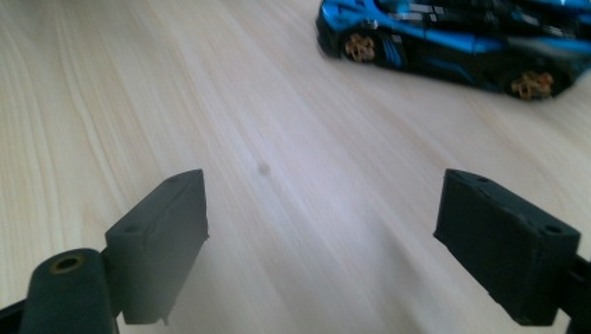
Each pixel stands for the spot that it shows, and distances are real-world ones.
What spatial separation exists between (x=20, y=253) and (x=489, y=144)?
0.221 meters

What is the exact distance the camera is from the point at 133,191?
143 mm

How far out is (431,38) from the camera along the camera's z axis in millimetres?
154

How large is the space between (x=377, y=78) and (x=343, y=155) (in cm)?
5.5

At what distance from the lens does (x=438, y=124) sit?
0.510ft

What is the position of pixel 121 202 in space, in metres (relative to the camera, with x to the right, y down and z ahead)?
(-0.080, 0.017, 0.140)

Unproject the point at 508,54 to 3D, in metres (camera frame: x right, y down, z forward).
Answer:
(0.105, -0.055, 0.148)

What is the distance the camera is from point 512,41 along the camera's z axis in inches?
5.75

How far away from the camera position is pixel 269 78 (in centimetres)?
17.5

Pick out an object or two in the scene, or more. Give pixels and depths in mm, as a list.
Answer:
- car (453, 42): 152 mm

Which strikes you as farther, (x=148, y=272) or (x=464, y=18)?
(x=464, y=18)

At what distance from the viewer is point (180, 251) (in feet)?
0.247

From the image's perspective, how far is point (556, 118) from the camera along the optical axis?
15.5 centimetres

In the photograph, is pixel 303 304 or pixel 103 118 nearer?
pixel 303 304

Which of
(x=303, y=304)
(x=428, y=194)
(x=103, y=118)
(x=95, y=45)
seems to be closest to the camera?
(x=303, y=304)

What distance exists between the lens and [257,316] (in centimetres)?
11.5

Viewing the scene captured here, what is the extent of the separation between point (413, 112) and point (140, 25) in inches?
7.25

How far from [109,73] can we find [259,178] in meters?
0.120
